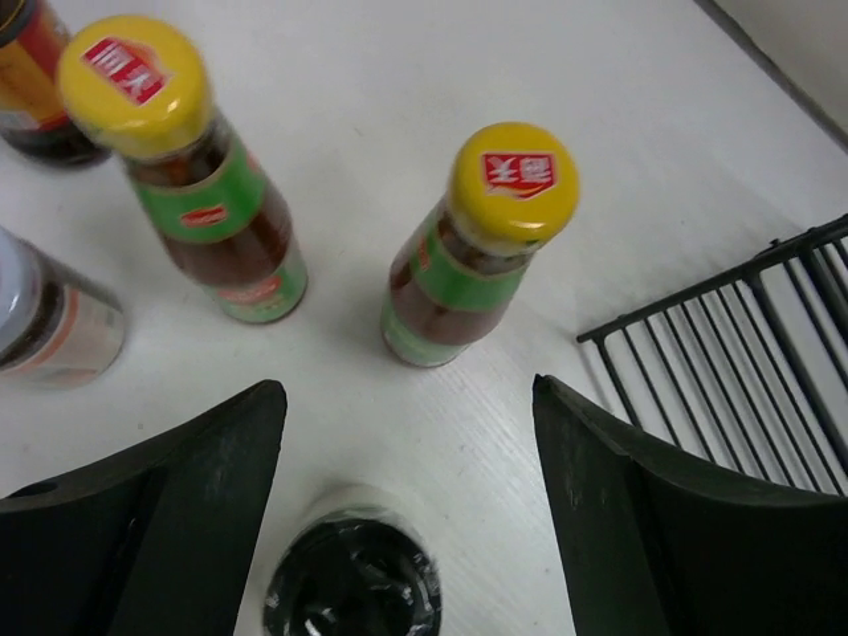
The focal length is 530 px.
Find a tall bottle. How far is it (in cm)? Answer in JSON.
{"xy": [134, 82], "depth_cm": 11.9}
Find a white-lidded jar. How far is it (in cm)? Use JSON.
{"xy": [60, 318], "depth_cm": 22.1}
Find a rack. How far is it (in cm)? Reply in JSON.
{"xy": [729, 367], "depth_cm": 33.2}
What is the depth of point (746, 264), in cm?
30.0
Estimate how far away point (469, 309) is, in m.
0.181
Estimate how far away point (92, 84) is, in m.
0.118
